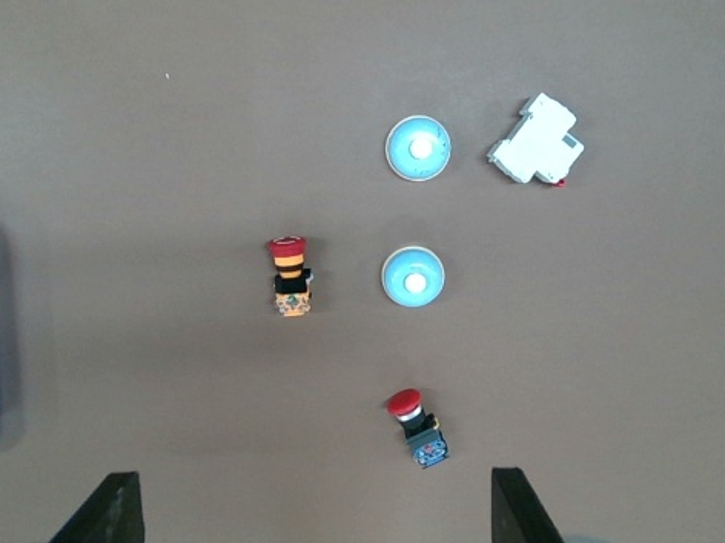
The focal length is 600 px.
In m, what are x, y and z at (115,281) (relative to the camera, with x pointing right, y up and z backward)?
(-0.260, -0.011, -0.623)

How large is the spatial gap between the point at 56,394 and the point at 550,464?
1.805 ft

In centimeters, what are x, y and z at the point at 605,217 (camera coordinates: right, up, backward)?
(25.0, 5.6, -61.0)

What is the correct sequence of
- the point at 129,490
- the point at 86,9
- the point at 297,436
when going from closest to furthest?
the point at 129,490
the point at 86,9
the point at 297,436

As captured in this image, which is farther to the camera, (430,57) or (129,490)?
(430,57)

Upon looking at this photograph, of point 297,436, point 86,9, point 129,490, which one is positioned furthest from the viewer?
point 297,436

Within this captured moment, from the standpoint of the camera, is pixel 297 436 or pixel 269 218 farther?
pixel 297 436

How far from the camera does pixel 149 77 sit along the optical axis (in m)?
0.58

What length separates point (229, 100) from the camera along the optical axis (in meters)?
0.59

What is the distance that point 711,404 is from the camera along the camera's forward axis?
2.123 ft

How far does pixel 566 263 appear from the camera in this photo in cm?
61.9

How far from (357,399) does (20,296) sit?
0.38 metres

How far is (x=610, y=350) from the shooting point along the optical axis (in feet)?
2.09

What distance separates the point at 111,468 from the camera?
2.173 feet

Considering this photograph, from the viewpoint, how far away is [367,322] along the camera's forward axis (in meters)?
0.63

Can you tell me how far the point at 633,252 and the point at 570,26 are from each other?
23.6 centimetres

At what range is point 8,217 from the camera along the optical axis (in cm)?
60.9

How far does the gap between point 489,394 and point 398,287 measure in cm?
16.4

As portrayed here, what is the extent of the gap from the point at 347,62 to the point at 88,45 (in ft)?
0.84

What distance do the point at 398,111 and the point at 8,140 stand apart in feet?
1.30

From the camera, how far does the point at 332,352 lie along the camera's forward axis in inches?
25.09

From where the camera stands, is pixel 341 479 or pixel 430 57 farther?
pixel 341 479

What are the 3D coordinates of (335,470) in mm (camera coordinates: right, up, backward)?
(-30, -221, -662)
